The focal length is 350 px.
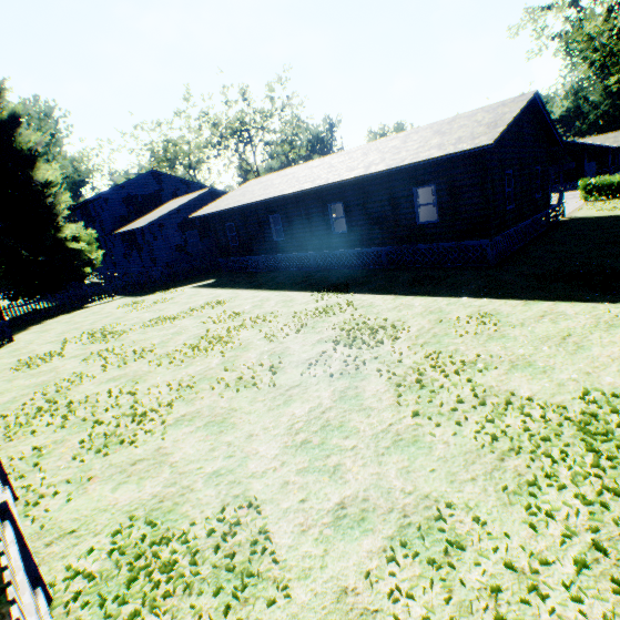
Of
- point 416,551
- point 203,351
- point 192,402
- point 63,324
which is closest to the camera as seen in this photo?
point 416,551

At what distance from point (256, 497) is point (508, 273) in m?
11.7

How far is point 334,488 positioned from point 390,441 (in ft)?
3.62

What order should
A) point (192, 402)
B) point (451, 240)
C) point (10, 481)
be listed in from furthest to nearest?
point (451, 240)
point (192, 402)
point (10, 481)

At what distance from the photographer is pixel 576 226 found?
19.0 meters

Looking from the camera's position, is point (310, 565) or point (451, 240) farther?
point (451, 240)

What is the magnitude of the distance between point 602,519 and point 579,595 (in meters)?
0.90

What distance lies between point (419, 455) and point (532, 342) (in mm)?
4132

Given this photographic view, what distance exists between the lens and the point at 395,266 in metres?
17.1

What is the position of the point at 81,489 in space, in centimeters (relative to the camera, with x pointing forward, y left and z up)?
(550, 337, -264)

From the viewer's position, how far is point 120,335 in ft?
46.1

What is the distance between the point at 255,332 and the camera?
1136 centimetres

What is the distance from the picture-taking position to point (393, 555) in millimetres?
3470

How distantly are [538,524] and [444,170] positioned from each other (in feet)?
43.9

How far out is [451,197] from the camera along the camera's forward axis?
554 inches

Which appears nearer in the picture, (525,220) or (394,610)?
(394,610)

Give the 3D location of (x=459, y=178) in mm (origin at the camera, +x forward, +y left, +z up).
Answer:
(13617, -5942, 5243)

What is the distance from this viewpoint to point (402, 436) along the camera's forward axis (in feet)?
17.0

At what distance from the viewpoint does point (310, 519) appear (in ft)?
13.6

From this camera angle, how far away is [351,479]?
15.0ft

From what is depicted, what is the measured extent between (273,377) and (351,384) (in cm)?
187

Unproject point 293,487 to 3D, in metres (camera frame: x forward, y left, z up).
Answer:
(4.66, 0.20, -2.27)

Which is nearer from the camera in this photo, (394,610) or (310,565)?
(394,610)
